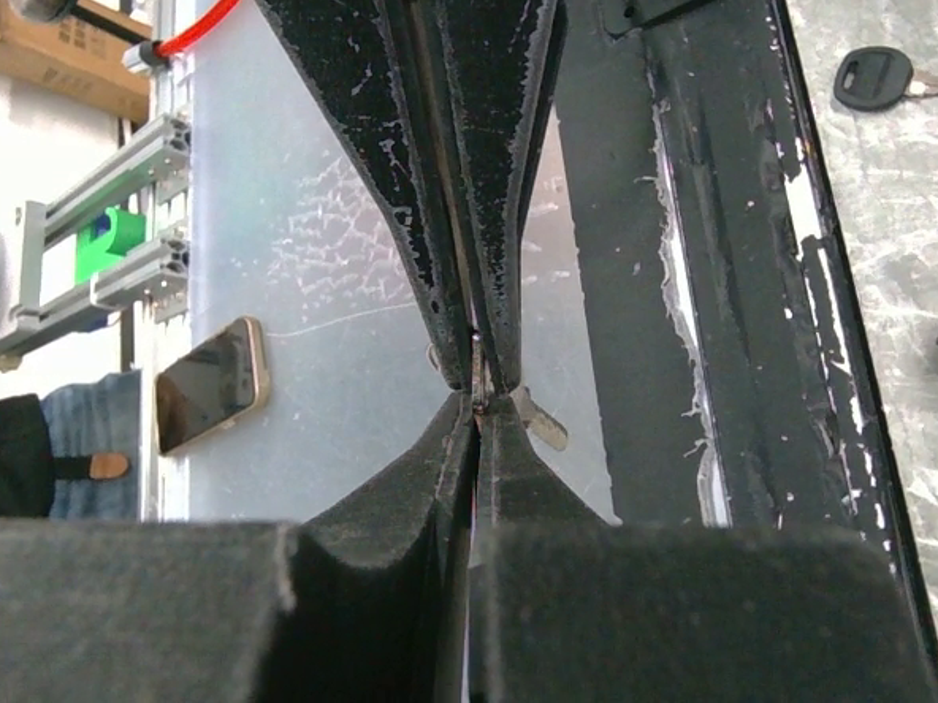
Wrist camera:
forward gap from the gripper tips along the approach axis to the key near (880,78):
18.1 cm
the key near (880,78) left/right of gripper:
Right
